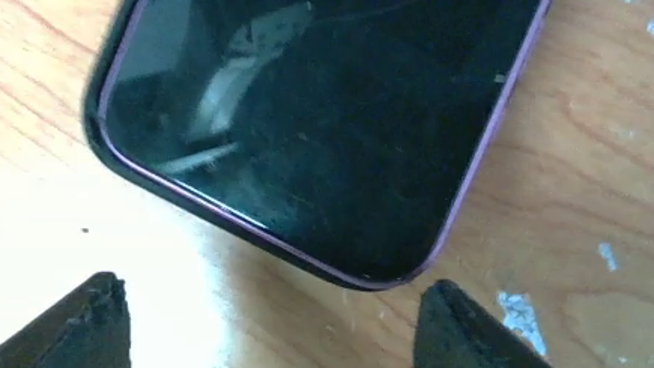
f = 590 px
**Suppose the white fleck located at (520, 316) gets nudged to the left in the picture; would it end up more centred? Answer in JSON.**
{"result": "yes"}

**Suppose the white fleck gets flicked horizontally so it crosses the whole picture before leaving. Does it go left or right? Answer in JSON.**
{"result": "left"}

